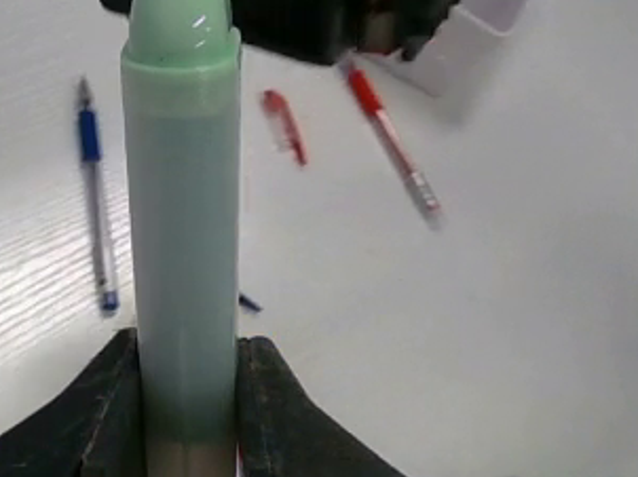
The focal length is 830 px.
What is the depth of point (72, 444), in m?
0.092
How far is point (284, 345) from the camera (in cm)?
43.3
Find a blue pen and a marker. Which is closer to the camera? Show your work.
Blue pen: at (106, 283), depth ≈ 41.4 cm
Marker: at (182, 55), depth ≈ 9.2 cm
Depths: 9.2 < 41.4
Answer: marker
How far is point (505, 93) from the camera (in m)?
0.559
